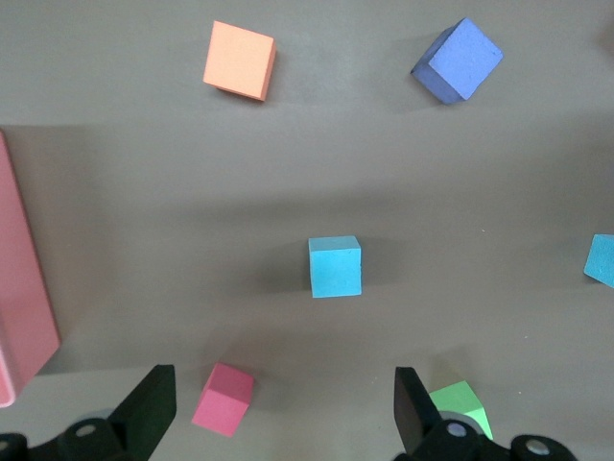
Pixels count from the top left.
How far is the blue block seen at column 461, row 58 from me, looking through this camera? 38.4 centimeters
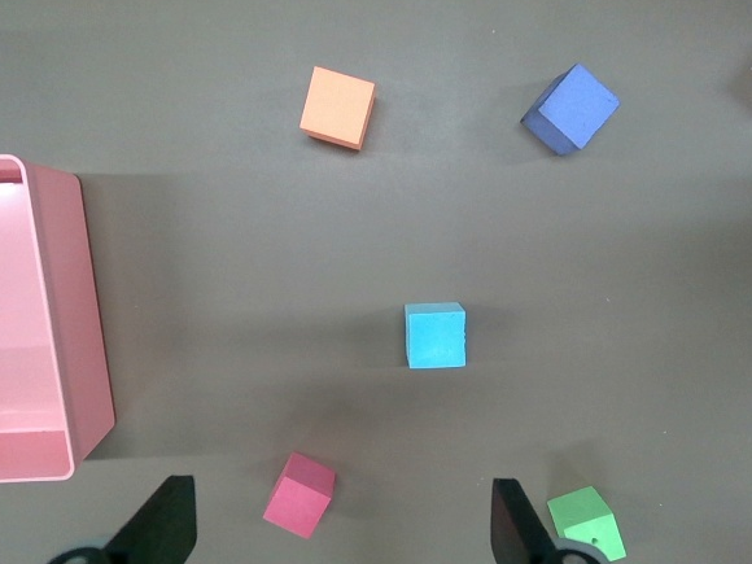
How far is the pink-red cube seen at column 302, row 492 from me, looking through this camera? 55.8 centimeters
